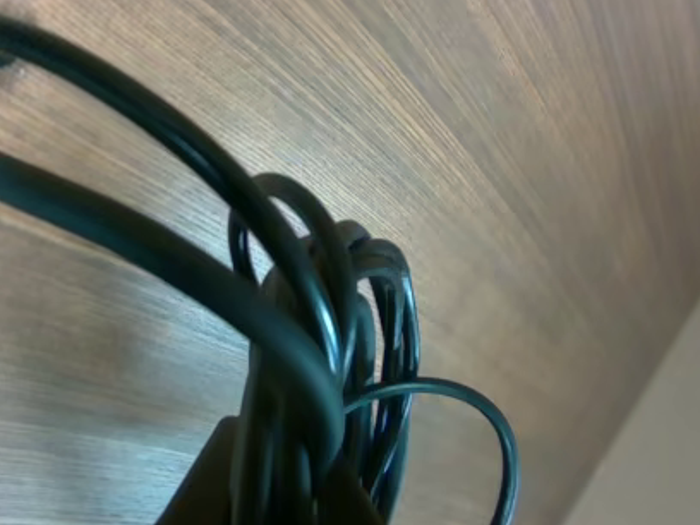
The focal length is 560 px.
Query: Order point (201, 237) and point (573, 457) by distance to the camera: which is closest?
Result: point (201, 237)
Query: So is point (681, 404) further from the camera than 600 millimetres, would you say?
Result: yep
Query: Find the depth of point (647, 194). In millimeters, please. No need to be exact. Spell it out.
Result: five hundred eighty-three millimetres
Query: For this image, determine the depth of point (115, 270). In millimeters, please. No need to be exact. Spell it out.
Result: two hundred twenty-five millimetres
Query: Is the distance from the camera to point (306, 311) smaller than the distance from the camera to point (134, 158)?
Result: yep
